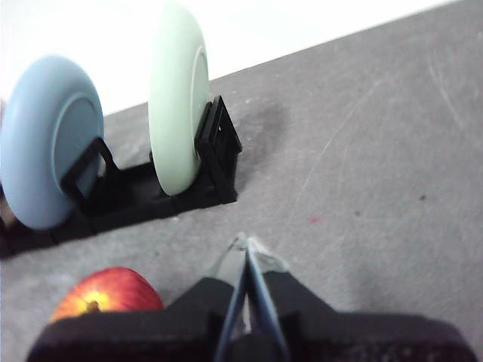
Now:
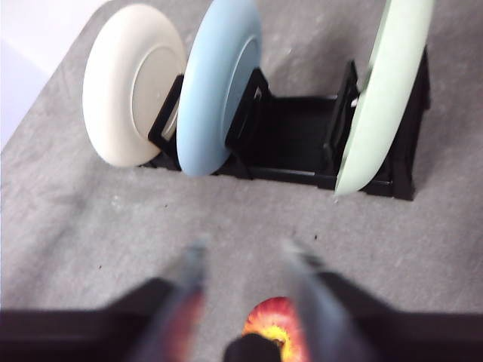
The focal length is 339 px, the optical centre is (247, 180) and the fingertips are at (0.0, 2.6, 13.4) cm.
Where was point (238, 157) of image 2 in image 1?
[78, 209]
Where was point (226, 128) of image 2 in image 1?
[60, 171]
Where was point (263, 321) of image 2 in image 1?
[80, 293]
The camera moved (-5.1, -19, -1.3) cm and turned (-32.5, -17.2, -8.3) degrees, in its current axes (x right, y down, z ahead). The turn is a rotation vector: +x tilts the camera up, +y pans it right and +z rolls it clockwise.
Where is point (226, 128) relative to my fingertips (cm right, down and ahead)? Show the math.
Match in image 1: (60, 171)
Lens distortion: small
Without the rotation = (60, 171) rotated by (32.5, 17.2, 8.3) degrees = (172, -59)
Disparity in y = -59 - 128 = -187 px
Pixels from centre = -59 - 180 = -239 px
Depth = (focal length * move down - pixels from centre * move ahead) / disparity = (339 * (-19) - (-239) * (-1.3)) / (-187) = (-6441 - 310.7) / (-187) = -6751.7 / (-187) = 36.1 cm
Right of the camera = (x - centre x) * depth / focal length = (226 - 247) * 36.1 / 339 = -2.2 cm
Down from the camera = (y - centre y) * depth / focal length = (128 - 180) * 36.1 / 339 = -5.5 cm
Offset = (right, down, depth) - fingertips = (-2.2, -5.5, 36.1) - (0.0, 2.6, 13.4) = (-2.2, -8.1, 22.7) cm
Between the fingers? no
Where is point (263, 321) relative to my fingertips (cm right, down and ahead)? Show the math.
Match in image 1: (80, 293)
Lens distortion: small
Without the rotation = (80, 293) rotated by (32.5, 17.2, 8.3) degrees = (196, 77)
Disparity in y = 77 - 321 = -244 px
Pixels from centre = 77 - 180 = -103 px
Depth = (focal length * move down - pixels from centre * move ahead) / disparity = (339 * (-19) - (-103) * (-1.3)) / (-244) = (-6441 - 133.9) / (-244) = -6574.9 / (-244) = 26.9 cm
Right of the camera = (x - centre x) * depth / focal length = (263 - 247) * 26.9 / 339 = 1.3 cm
Down from the camera = (y - centre y) * depth / focal length = (321 - 180) * 26.9 / 339 = 11.2 cm
Offset = (right, down, depth) - fingertips = (1.3, 11.2, 26.9) - (0.0, 2.6, 13.4) = (1.3, 8.6, 13.5) cm
Between the fingers? no
